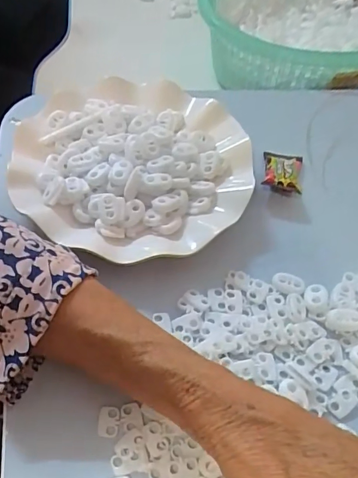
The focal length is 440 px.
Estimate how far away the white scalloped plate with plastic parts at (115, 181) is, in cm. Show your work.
Opposite edges: (6, 178), (255, 178)
Real size: about 19.9 cm
Apparent size = 255 - 6 = 249 px
Depth = focal length * real size / apparent size = 440 * 19.9 / 249 = 35.2 cm
